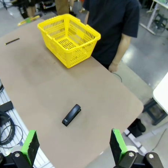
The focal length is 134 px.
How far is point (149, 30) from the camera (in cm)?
271.2
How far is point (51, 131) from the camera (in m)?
0.634
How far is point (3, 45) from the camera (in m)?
0.954
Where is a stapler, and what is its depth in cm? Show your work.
Pixel: (71, 115)
Opposite edges: (63, 124), (79, 105)
Size in the image = sqrt((79 - 63)^2 + (124 - 105)^2) = 25 px
Actual size ≈ 11.9 cm
Depth = focal length * actual size / size in the image = 134 * 11.9 / 25 = 63.8 cm
